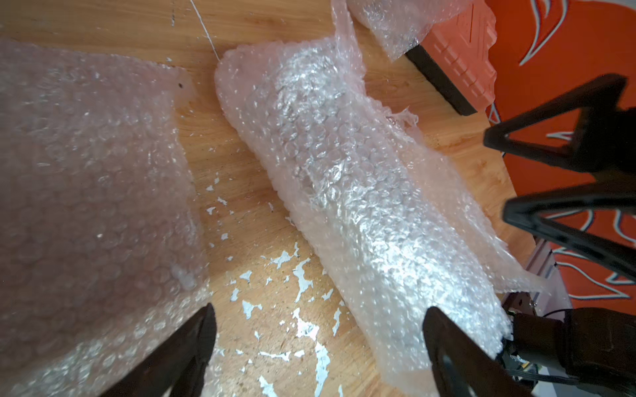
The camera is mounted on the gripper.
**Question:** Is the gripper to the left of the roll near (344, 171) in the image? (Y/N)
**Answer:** Y

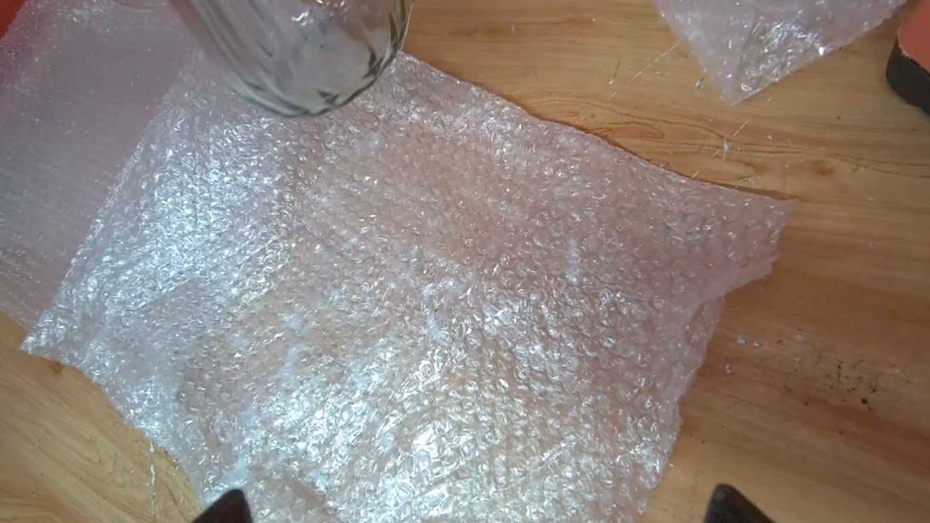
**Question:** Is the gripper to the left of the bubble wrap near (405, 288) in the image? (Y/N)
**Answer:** N

